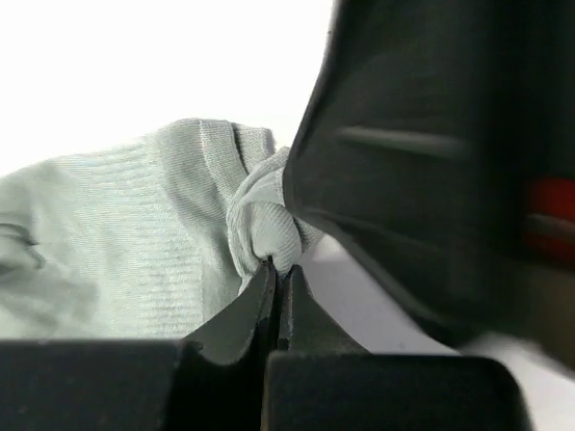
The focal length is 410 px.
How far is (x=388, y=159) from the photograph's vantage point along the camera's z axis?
70 mm

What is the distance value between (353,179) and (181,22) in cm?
11.1

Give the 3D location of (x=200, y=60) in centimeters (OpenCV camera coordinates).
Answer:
(-3.3, -5.8, 15.4)

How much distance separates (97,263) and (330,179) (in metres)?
0.114

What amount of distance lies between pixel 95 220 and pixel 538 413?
187 millimetres

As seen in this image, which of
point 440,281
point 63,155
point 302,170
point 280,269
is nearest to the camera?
point 440,281

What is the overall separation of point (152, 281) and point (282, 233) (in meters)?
0.055

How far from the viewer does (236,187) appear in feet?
0.493

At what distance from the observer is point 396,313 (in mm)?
154

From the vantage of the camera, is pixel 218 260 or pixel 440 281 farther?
pixel 218 260

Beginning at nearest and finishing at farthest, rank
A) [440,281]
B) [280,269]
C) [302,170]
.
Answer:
[440,281], [302,170], [280,269]

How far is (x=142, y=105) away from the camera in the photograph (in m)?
0.158

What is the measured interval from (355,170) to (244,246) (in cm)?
7.5

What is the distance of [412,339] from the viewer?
0.154m

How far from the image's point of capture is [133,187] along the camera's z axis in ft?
0.504

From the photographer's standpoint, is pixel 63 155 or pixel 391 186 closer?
pixel 391 186

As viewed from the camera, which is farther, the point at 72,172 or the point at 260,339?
the point at 72,172

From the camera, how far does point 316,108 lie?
88 millimetres

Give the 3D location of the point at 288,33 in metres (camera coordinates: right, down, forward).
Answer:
(0.000, -0.067, 0.150)

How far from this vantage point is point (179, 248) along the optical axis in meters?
0.154

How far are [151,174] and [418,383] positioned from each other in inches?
5.40

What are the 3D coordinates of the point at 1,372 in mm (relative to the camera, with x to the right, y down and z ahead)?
(-23, 13, 33)

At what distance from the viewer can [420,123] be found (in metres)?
0.061
